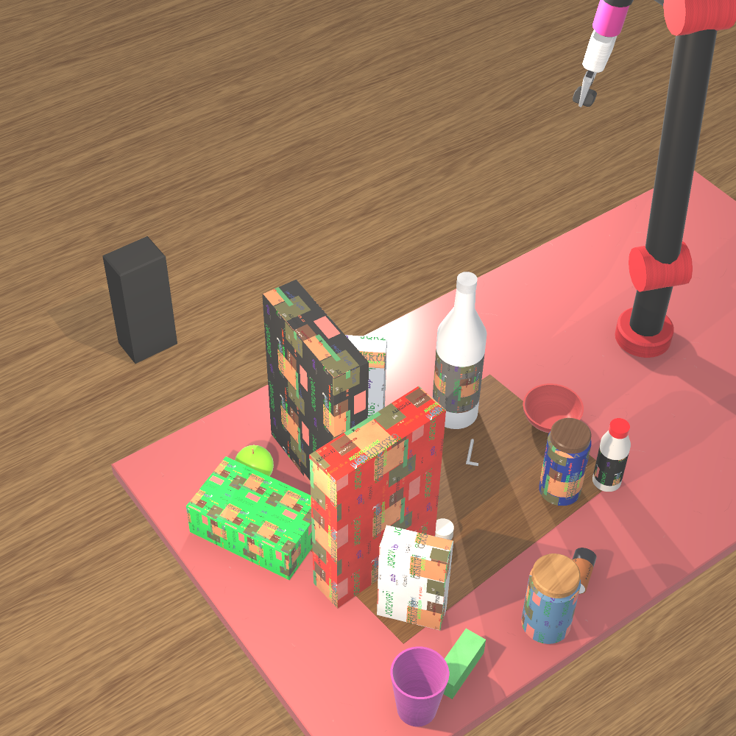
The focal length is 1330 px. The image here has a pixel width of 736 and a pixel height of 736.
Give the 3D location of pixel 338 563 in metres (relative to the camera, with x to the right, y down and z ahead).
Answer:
(-0.041, 0.270, 1.838)

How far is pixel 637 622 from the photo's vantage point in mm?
2932

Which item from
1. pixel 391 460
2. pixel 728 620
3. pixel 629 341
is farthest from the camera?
pixel 728 620

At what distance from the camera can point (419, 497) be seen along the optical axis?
1882 millimetres

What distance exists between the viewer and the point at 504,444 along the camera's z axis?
213.1 centimetres

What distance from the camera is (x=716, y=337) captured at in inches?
90.49

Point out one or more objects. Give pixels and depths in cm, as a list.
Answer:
- jar [550, 598]: 180.4 cm
- cup [419, 681]: 181.7 cm

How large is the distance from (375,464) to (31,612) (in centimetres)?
146.7

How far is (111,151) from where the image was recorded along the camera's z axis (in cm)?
400.7

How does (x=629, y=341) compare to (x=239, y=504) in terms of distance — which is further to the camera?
(x=629, y=341)

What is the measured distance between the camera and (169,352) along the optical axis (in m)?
3.455

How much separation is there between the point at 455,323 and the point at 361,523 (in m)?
0.364

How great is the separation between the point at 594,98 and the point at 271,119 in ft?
6.325

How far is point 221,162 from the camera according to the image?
13.053ft

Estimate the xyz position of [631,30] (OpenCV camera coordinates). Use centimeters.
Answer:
(88.8, -113.6, 447.2)

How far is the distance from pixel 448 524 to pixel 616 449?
0.907 feet

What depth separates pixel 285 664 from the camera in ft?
6.110

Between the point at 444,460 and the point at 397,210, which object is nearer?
the point at 444,460
